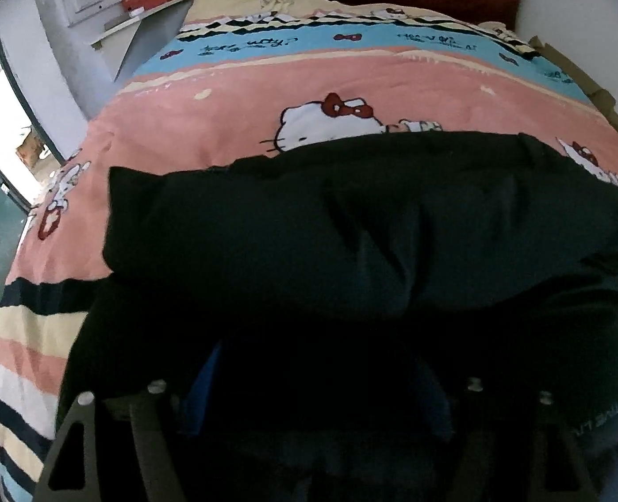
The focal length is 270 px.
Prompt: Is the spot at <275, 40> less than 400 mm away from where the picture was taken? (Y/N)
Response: N

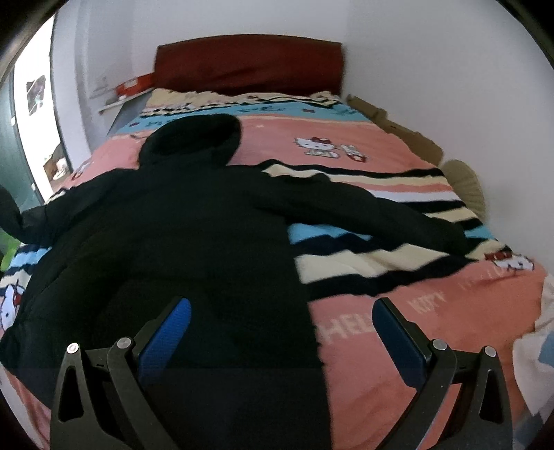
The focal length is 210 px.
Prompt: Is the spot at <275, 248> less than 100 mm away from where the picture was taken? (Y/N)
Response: N

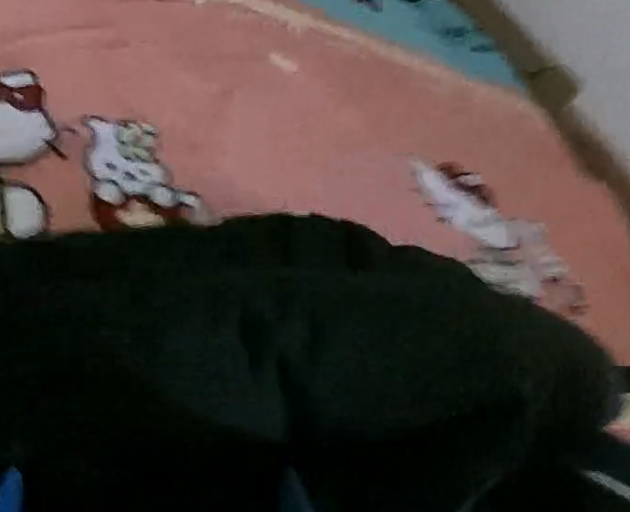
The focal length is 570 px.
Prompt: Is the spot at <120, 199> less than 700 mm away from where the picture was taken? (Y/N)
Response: Y

